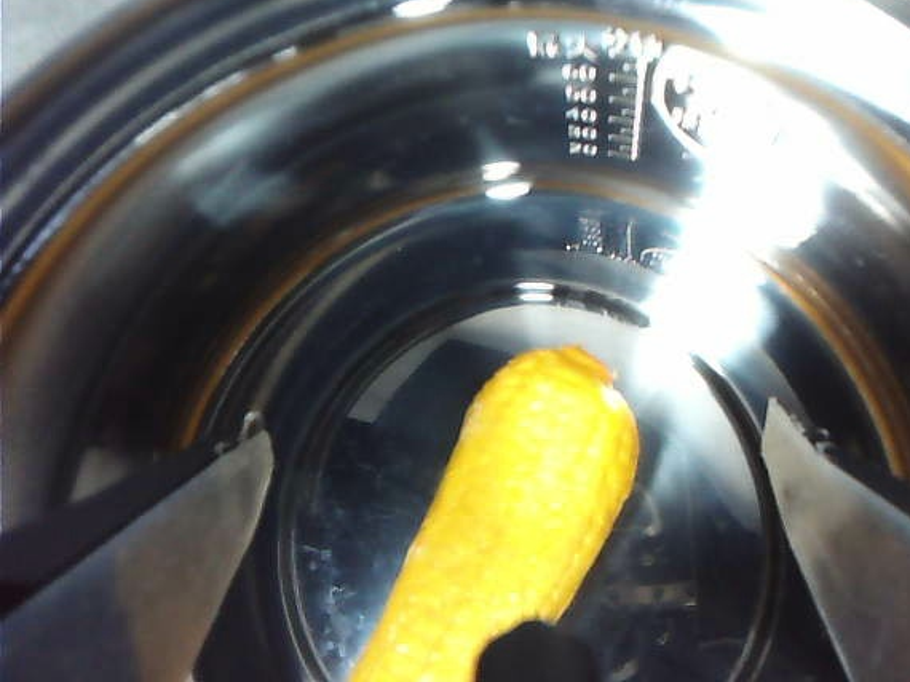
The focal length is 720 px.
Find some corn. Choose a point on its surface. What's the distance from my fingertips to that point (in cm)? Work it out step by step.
Where the fingertips would meet: pixel (523, 435), depth ≈ 13.4 cm
Corn: pixel (537, 481), depth ≈ 15.0 cm
Ahead = object depth - fingertip depth = 15.0 - 13.4 = 1.6 cm
Right of the fingertips ≈ 0.3 cm
Down from the fingertips ≈ 1.3 cm
Distance = sqrt(ahead^2 + right^2 + down^2) = sqrt(1.6^2 + 0.3^2 + 1.3^2) = 2.1 cm
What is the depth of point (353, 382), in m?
0.215
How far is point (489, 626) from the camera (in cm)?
14.4
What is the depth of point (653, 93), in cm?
15.4
